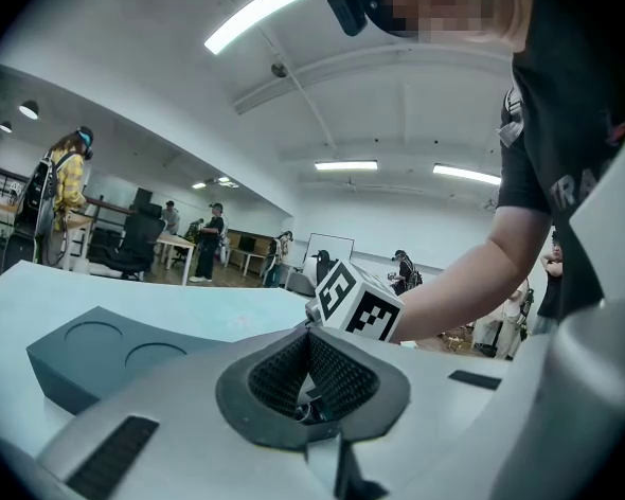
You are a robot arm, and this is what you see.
Prompt: Estimate the distance between the camera and the surface at (215, 127).
1. 1.4 m
2. 2.1 m
3. 1.0 m
4. 0.6 m
Response: 2.

Prompt: What's the length of the vector from the surface at (390, 125) to the surface at (215, 134)?
1. 5.3 m
2. 1.0 m
3. 3.1 m
4. 1.7 m
Response: 3.

Prompt: Please identify which of the surface at (214, 136) and the surface at (346, 202) is nearest the camera.
1. the surface at (214, 136)
2. the surface at (346, 202)
Response: 1.

Prompt: Does the camera see the surface at (402, 199) from a shorter distance than the surface at (215, 134)?
1. Yes
2. No
Response: 2.

Prompt: How far off is the surface at (329, 153) from whoever took this picture?
1. 1.5 m
2. 6.3 m
3. 3.1 m
4. 0.8 m
Response: 3.

Prompt: From where this photo was taken, how far away is the surface at (390, 125)?
1. 1.5 m
2. 2.2 m
Response: 2.

